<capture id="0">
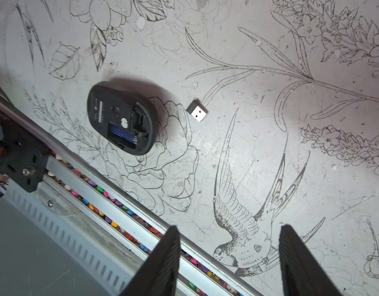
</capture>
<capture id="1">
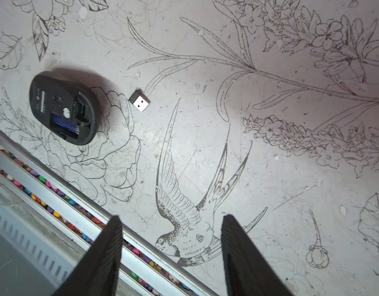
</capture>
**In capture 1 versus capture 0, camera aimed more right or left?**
right

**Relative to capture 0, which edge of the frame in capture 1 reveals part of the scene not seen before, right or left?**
right

